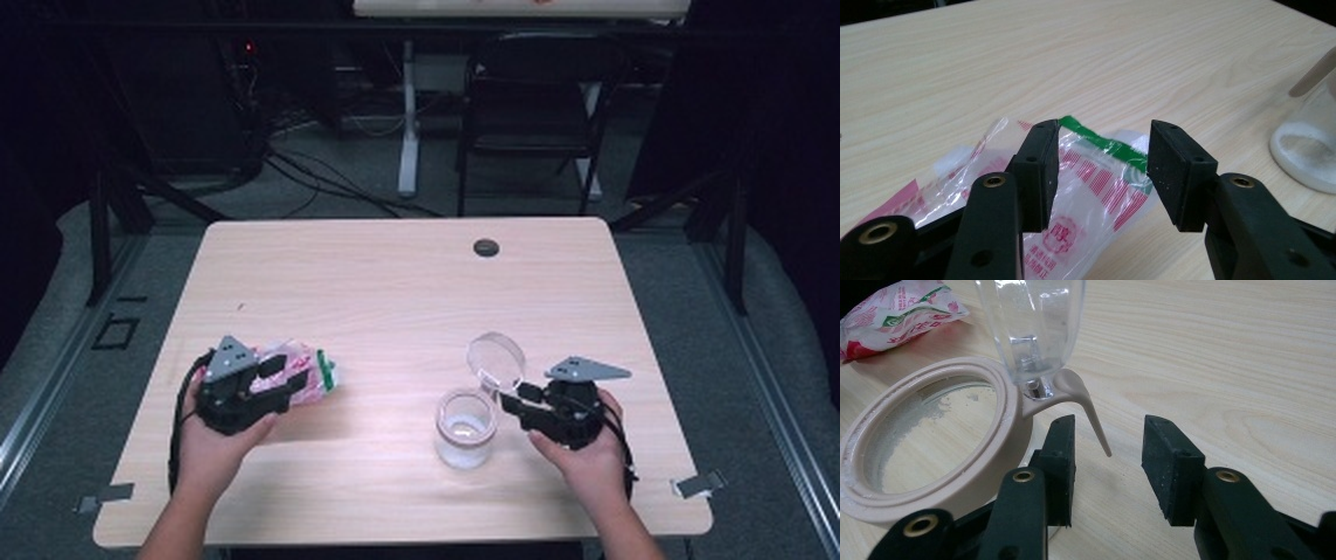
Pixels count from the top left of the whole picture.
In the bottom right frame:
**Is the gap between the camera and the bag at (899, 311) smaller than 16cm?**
No

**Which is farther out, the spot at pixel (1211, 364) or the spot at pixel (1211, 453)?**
Farther: the spot at pixel (1211, 364)

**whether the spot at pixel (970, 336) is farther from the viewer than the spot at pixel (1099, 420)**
Yes

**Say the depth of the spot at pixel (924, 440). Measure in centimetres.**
Roughly 22.5cm from the viewpoint.

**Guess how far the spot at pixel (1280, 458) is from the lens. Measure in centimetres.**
About 15.8cm.

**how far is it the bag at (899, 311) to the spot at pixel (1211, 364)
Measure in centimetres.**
Close to 34.6cm.

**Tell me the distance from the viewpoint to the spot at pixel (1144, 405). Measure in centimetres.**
The camera is 20.2cm from the spot at pixel (1144, 405).

